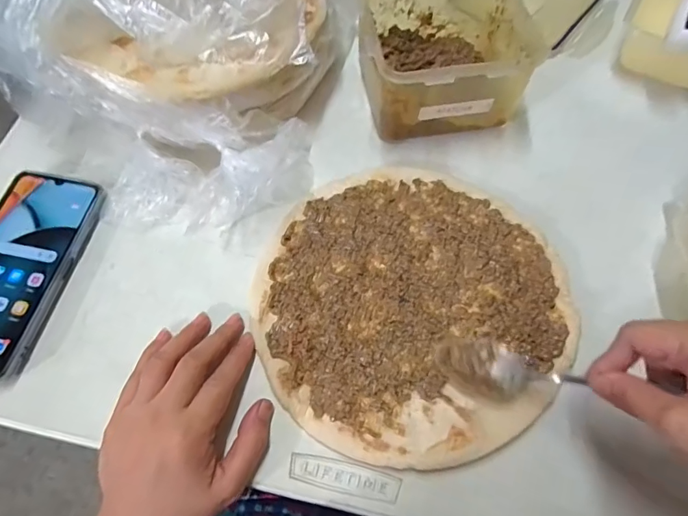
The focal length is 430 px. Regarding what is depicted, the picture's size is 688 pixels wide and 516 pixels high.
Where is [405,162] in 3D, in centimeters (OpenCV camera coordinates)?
(5.7, -8.9, 40.3)

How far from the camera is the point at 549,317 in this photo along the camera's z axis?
13.04 inches

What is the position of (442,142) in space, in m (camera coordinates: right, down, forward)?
(0.095, -0.111, 0.415)

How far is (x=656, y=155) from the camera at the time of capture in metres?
0.403

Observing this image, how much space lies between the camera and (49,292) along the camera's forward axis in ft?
1.117

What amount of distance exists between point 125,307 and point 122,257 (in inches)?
1.72

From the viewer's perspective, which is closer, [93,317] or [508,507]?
[508,507]

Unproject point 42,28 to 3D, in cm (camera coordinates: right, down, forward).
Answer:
(-22.2, -16.9, 32.6)

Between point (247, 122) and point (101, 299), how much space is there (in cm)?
18.9

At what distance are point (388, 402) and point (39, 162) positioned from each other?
0.377 metres

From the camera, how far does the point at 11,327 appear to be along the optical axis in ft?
1.060

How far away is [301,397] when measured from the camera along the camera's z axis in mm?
312

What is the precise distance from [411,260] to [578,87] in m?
0.273

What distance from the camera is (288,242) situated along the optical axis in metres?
0.359

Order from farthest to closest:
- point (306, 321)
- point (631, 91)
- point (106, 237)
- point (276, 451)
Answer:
1. point (631, 91)
2. point (106, 237)
3. point (306, 321)
4. point (276, 451)

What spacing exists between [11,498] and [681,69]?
4.443 ft

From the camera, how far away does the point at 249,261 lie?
1.184ft

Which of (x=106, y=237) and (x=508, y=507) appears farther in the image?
(x=106, y=237)

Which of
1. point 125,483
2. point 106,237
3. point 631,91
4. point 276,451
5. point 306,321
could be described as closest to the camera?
point 125,483

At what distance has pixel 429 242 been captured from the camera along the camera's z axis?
364mm

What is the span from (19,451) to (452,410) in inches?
43.33

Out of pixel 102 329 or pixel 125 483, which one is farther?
pixel 102 329

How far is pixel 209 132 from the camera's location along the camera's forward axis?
356 mm
